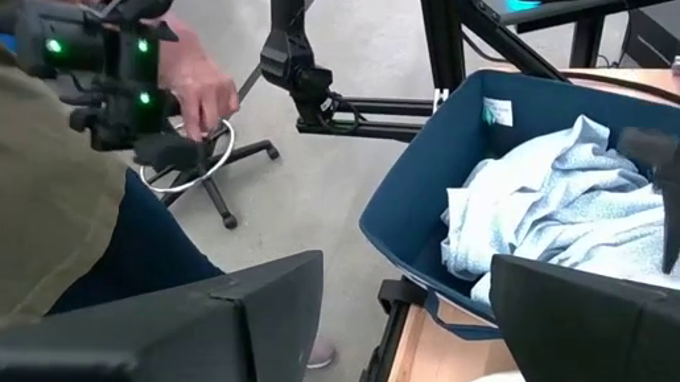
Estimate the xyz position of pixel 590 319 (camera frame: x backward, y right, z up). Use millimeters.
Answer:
(-68, 42, -21)

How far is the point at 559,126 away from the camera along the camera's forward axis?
51.1 centimetres

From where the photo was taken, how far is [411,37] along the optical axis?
234.2 centimetres

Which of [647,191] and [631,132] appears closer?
[631,132]

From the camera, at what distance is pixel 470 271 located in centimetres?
42.8

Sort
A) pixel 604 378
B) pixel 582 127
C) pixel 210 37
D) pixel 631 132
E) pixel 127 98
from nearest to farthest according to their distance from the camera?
pixel 604 378, pixel 631 132, pixel 127 98, pixel 582 127, pixel 210 37

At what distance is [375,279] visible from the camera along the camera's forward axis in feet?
4.974

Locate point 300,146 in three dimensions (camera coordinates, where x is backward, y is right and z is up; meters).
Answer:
(-2.076, -0.186, 0.214)

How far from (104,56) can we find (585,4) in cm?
69.3

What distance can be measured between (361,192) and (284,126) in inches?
25.59

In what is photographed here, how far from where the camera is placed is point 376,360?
0.484m

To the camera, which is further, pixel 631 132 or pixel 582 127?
pixel 582 127

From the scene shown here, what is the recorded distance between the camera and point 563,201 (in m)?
0.426

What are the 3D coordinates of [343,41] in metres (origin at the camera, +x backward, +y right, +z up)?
(-2.509, 0.027, 0.867)

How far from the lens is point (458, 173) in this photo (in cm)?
55.5

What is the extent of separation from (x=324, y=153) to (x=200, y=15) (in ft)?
6.519

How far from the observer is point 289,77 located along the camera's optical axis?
65.8 centimetres

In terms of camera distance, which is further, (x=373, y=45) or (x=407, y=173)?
(x=373, y=45)

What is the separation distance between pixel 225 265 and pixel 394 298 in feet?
4.453

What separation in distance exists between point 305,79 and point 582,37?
109.7 centimetres

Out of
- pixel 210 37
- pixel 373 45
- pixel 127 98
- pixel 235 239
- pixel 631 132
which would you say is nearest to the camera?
pixel 631 132

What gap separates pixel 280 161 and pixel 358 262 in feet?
2.317

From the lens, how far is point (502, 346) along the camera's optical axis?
45.1 cm
